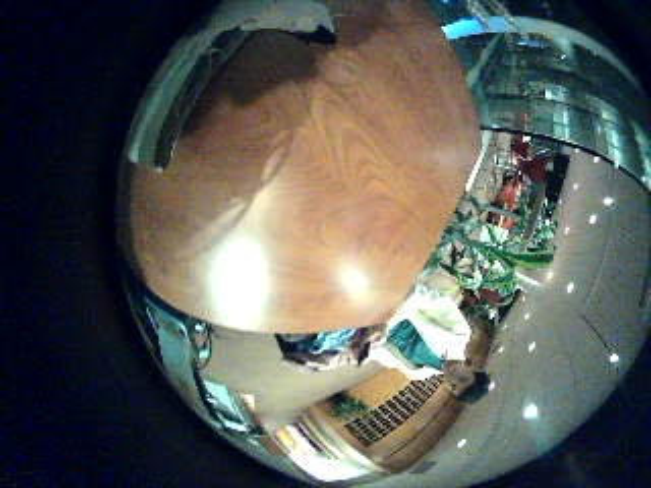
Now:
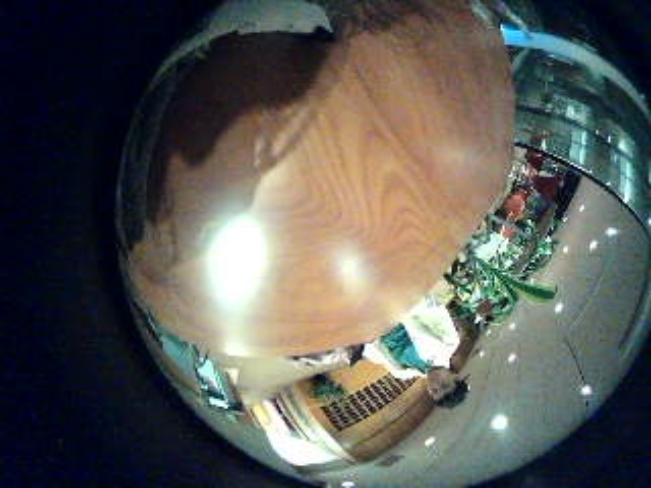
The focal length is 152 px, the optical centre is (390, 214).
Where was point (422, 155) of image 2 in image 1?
[371, 117]
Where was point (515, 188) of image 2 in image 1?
[506, 178]
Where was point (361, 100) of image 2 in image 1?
[320, 84]
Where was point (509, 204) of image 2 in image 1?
[503, 195]
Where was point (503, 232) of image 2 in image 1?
[502, 224]
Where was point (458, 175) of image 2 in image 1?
[414, 138]
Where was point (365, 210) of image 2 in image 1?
[330, 156]
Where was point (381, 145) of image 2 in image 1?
[336, 109]
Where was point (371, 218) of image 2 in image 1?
[336, 164]
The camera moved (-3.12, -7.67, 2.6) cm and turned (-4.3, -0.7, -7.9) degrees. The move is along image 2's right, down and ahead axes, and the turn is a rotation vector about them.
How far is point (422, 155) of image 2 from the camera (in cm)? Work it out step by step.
In image 1: (371, 117)
Lens distortion: too large to triangulate
Depth ≈ 12.6 cm
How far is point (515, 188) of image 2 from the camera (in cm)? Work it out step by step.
In image 1: (506, 178)
Lens distortion: too large to triangulate
Depth ≈ 354.7 cm
